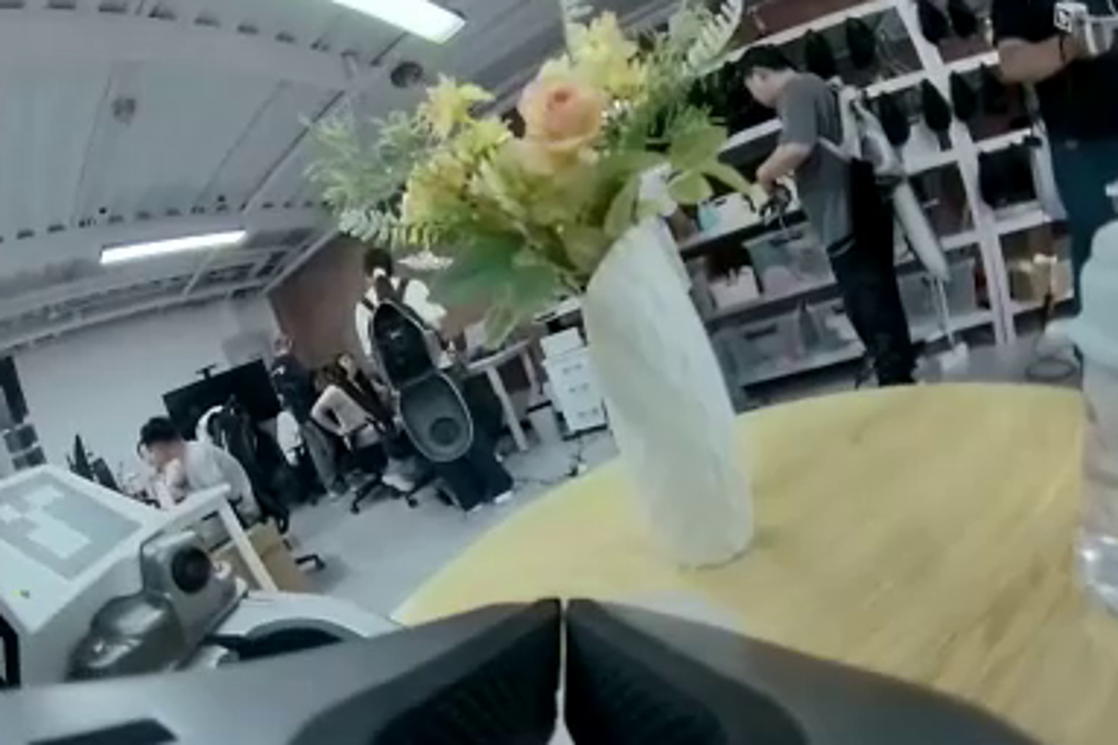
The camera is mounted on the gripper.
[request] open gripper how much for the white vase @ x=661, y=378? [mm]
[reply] It's about 66 mm across.
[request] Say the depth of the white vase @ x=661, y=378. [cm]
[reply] I'd estimate 22.4 cm.
